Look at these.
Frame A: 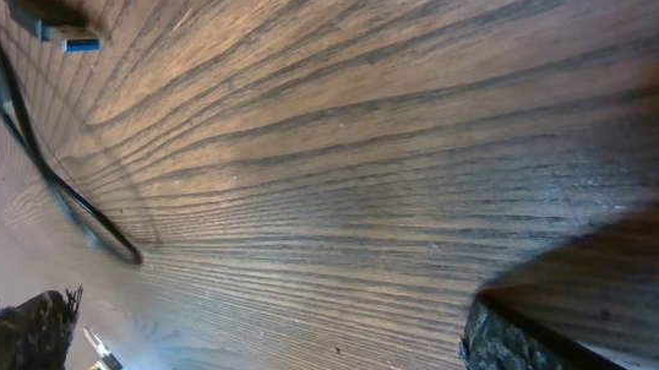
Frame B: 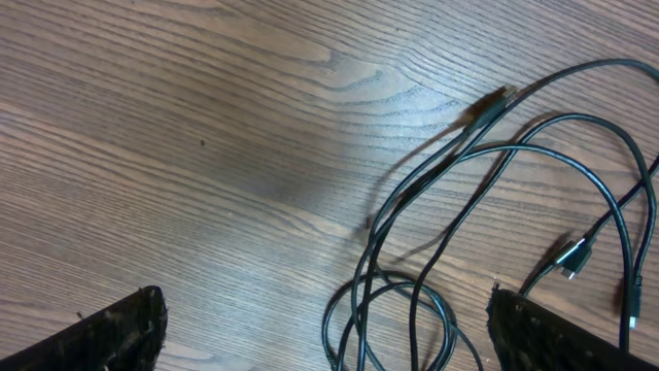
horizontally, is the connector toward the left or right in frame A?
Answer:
left
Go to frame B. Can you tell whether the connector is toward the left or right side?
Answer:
right
